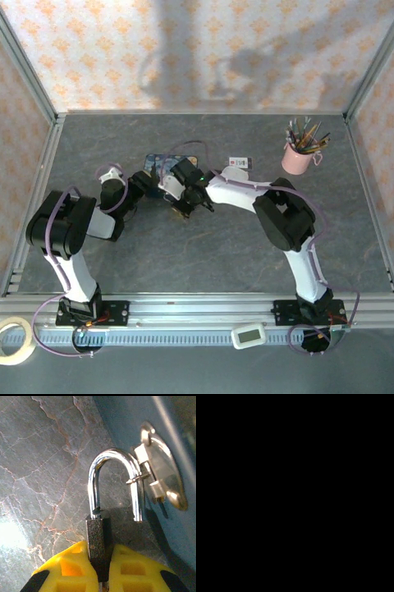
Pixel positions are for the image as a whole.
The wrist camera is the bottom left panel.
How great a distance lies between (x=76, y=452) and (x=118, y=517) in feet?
0.163

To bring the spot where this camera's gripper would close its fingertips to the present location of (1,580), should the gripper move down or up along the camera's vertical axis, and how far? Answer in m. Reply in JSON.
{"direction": "down", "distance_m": 0.021}

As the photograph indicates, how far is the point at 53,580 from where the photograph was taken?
5.9 cm

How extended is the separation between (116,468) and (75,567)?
0.203 ft

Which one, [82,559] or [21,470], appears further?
[21,470]

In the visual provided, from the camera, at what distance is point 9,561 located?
0.104m

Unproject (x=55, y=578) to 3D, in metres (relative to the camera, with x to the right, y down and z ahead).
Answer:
(-0.016, 0.031, 0.060)

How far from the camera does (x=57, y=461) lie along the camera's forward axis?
0.342 ft

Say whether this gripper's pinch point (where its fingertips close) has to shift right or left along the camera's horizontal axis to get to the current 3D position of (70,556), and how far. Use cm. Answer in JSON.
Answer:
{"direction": "left", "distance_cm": 1.7}

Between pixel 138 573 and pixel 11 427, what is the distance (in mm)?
115

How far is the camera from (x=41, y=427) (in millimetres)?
105

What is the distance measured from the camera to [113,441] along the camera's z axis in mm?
102

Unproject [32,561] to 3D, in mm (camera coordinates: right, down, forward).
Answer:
(-42, 44, 104)

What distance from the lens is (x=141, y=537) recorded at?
0.330ft

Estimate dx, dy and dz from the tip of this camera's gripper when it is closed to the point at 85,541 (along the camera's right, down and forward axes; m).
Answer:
(-0.011, -0.006, 0.002)

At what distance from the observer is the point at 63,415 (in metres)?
0.105

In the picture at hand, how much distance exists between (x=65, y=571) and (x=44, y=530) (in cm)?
4.2

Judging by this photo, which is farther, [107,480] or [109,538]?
[107,480]

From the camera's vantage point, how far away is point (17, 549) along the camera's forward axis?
10.4 cm

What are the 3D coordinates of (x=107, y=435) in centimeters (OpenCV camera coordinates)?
(0.7, -3.8, 10.3)

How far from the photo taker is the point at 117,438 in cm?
9.5

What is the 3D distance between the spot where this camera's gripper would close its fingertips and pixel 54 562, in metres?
0.033

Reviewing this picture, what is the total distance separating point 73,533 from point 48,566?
0.035 m

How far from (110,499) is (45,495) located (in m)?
0.042
